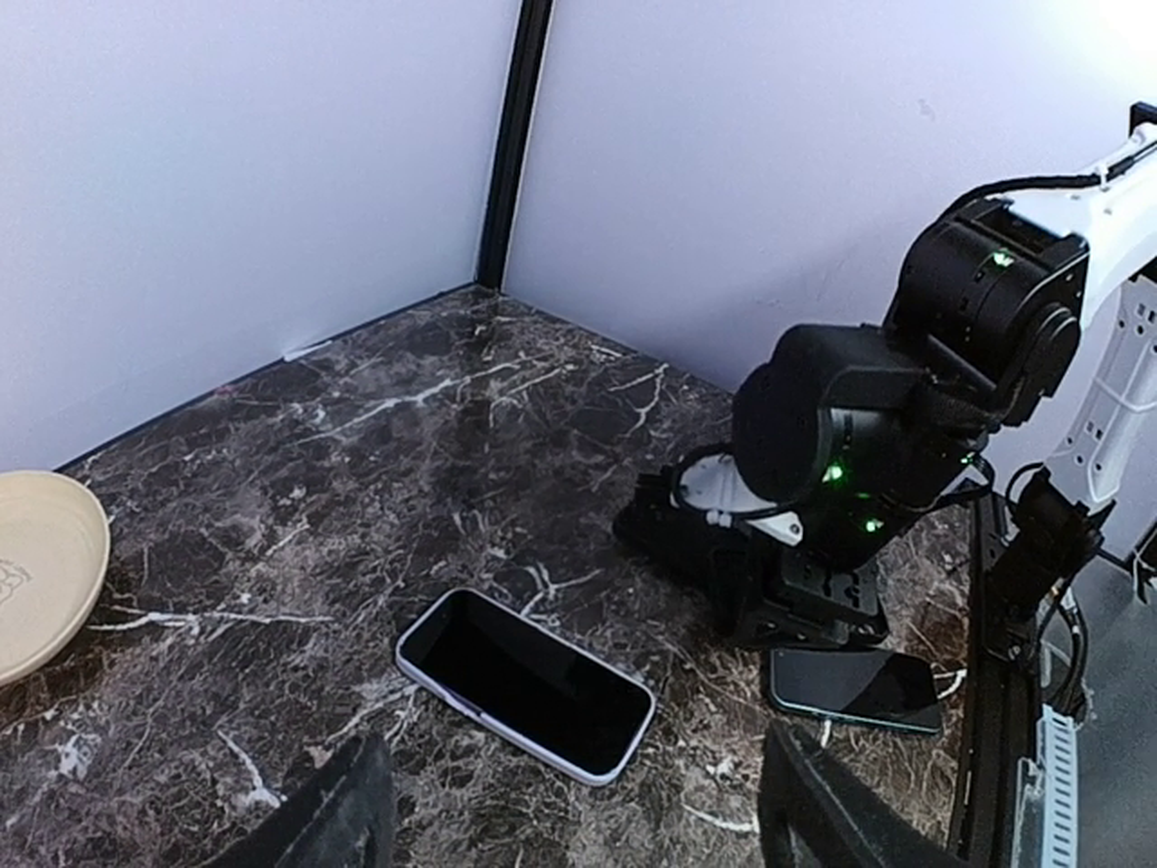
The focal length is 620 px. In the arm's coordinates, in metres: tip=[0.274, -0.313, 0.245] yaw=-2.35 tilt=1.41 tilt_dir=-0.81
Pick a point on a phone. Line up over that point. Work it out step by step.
Phone: at (512, 677)
Going straight down, the gripper lands: below the image
Offset right in the image ≈ 0.004 m
Offset up in the image ≈ 0.165 m
Image right, in the arm's axes = (cos(yaw), sin(yaw)) = (cos(-2.35), sin(-2.35)) = (-0.703, -0.711)
Image up, in the arm's axes = (-sin(yaw), cos(yaw)) = (0.711, -0.703)
Move = offset right · image right + offset up · image up = 0.004 · (-0.703, -0.711) + 0.165 · (0.711, -0.703) = (0.115, -0.119) m
New position = tip + move = (0.274, -0.313) + (0.115, -0.119) = (0.389, -0.432) m
Distance to move = √(0.115² + (-0.119)²) = 0.165 m
Already lined up (within 0.02 m)? 0.165 ≥ 0.02, so no
